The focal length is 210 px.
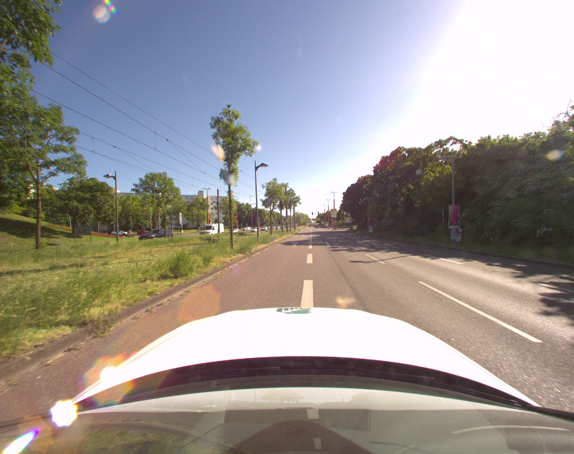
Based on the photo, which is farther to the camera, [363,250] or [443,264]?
[363,250]

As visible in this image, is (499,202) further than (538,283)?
Yes

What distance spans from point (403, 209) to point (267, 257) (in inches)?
903

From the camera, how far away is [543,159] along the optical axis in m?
13.8

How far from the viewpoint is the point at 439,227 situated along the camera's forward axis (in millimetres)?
22231

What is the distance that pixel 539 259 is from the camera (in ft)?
28.2

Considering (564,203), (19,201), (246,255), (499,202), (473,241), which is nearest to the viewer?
(246,255)

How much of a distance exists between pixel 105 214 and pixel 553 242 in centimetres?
4446

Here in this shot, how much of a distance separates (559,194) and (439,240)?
22.5 feet

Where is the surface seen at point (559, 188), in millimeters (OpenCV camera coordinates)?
(15878, -2142, 12729)

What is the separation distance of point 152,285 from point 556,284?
9.78m

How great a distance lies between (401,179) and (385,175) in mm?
3426

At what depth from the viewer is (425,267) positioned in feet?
25.2

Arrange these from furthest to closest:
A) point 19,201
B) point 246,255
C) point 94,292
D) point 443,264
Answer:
1. point 19,201
2. point 246,255
3. point 443,264
4. point 94,292

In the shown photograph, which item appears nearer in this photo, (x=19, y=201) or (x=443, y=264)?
(x=443, y=264)

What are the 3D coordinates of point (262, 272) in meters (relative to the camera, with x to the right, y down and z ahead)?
(-0.94, 1.54, 7.12)

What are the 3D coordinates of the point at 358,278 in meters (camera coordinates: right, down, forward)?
(1.95, 1.50, 6.18)

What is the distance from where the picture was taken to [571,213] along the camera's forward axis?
33.3 feet

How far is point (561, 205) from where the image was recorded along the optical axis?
1102cm

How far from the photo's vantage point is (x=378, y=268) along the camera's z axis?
7.71 m

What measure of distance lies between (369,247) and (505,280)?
899 centimetres

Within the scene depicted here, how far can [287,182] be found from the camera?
29739 millimetres

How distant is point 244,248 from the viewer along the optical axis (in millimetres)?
10706
